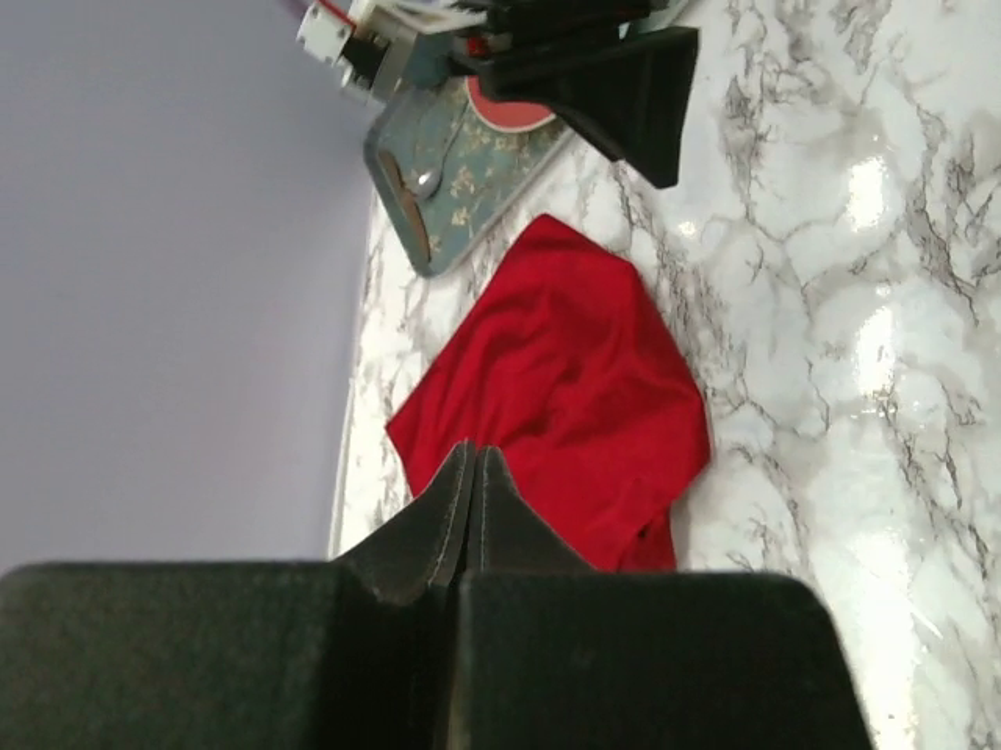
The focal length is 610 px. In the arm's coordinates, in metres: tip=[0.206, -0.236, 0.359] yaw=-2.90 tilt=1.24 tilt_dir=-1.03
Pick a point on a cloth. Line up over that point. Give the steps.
Cloth: pixel (565, 374)
Spot straight below the gripper: (837, 507)
Offset right in the image ~ -0.213 m
Offset up in the image ~ 0.130 m
Image right, in the arm's axes = (cos(yaw), sin(yaw)) = (cos(-2.90), sin(-2.90)) = (-0.971, -0.239)
Image up, in the arm's axes = (-sin(yaw), cos(yaw)) = (0.239, -0.971)
Move = offset right * image right + offset up * image up = -0.213 * (-0.971, -0.239) + 0.130 * (0.239, -0.971) = (0.238, -0.075) m
New position = tip + move = (0.206, -0.236) + (0.238, -0.075) = (0.444, -0.311) m
Distance to move = sqrt(0.238**2 + (-0.075)**2) = 0.250 m
Lined up already (within 0.02 m)? 0.250 >= 0.02, so no
